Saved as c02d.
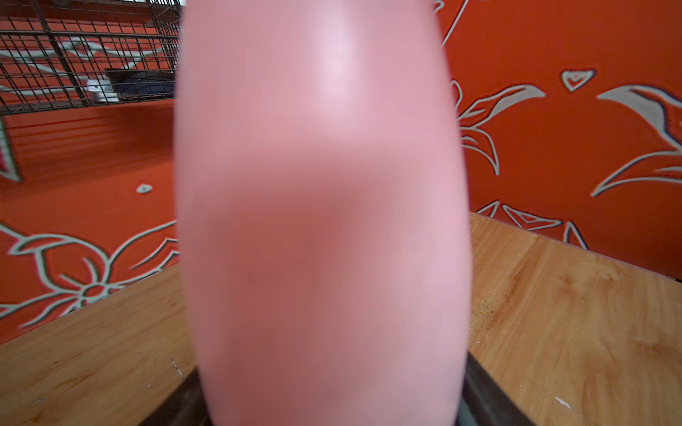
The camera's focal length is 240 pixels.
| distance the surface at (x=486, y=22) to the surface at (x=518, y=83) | 0.127 m |
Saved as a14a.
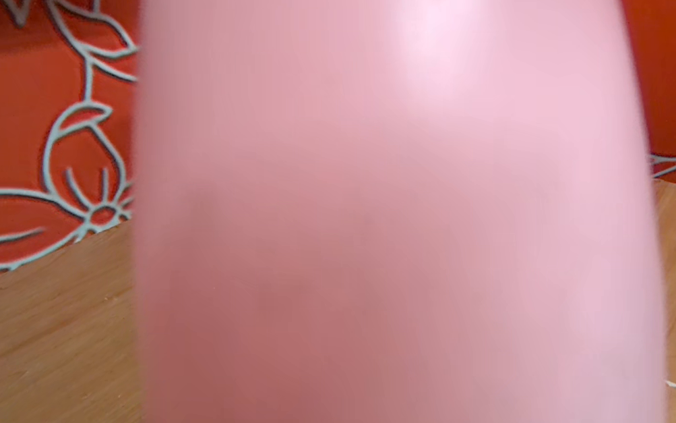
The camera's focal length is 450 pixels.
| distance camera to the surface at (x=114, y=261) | 0.473 m |
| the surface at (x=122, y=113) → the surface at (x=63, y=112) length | 0.058 m |
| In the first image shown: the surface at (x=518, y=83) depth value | 0.458 m |
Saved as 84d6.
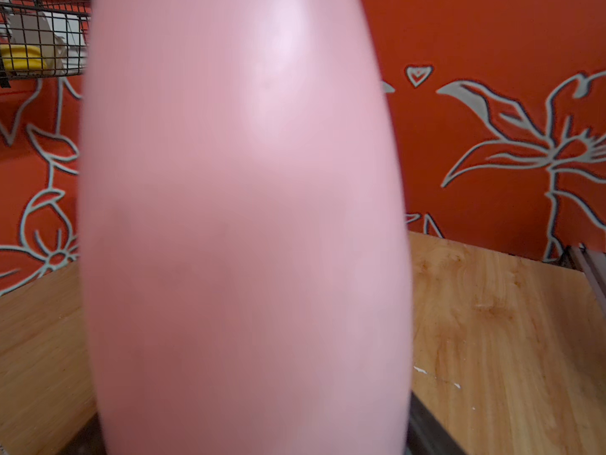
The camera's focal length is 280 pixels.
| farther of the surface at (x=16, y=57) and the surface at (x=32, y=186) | the surface at (x=32, y=186) |
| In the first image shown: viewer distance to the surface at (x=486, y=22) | 0.460 m |
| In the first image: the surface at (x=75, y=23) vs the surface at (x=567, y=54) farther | the surface at (x=567, y=54) |
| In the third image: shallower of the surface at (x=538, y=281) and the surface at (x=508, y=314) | the surface at (x=508, y=314) |
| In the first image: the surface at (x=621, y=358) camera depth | 0.262 m |
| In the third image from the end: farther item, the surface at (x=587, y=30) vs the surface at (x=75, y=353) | the surface at (x=587, y=30) |
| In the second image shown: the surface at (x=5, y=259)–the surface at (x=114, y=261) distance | 0.097 m |
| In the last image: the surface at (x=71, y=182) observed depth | 0.438 m |
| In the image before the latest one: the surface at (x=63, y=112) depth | 0.503 m |
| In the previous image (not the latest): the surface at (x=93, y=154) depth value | 0.530 m |
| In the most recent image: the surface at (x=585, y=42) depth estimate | 0.436 m |
